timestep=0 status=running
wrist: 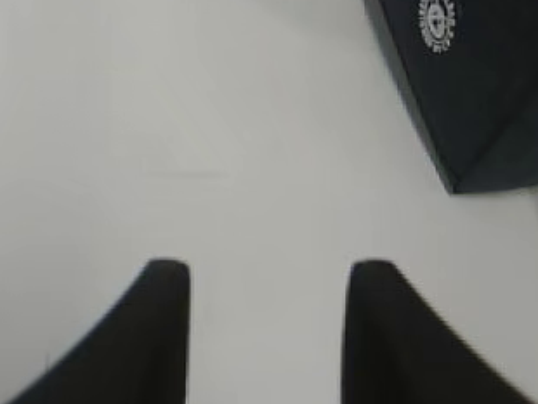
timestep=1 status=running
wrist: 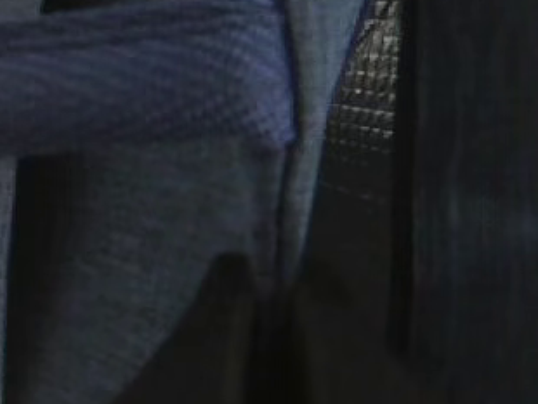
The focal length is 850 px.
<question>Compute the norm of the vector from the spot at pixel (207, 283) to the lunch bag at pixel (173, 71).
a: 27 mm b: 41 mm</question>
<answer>a</answer>
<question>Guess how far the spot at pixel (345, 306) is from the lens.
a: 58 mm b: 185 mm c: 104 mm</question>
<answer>c</answer>
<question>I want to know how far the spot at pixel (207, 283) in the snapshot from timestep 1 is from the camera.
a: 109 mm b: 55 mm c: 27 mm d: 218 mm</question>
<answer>a</answer>
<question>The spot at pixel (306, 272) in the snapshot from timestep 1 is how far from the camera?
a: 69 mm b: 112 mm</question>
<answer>b</answer>
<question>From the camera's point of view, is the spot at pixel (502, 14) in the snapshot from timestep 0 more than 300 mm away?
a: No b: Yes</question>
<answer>b</answer>
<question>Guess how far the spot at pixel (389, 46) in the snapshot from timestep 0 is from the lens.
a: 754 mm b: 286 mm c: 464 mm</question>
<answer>c</answer>
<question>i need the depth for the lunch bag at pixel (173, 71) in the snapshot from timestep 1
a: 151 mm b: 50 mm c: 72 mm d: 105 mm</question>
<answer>d</answer>
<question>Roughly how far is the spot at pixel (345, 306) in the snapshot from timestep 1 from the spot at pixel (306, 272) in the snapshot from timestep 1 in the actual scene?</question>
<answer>10 mm</answer>
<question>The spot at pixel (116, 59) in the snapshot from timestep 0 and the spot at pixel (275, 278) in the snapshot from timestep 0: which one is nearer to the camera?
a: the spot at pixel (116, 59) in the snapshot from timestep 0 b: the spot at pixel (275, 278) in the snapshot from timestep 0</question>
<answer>b</answer>
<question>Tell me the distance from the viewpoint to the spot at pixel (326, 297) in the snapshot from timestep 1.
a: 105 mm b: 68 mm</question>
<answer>a</answer>
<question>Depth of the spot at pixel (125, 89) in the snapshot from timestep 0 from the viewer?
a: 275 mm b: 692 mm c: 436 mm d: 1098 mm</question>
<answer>c</answer>
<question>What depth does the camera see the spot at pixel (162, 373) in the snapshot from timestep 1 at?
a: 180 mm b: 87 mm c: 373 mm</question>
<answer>b</answer>
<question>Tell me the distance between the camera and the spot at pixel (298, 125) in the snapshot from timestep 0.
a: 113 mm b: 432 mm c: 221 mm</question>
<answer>b</answer>
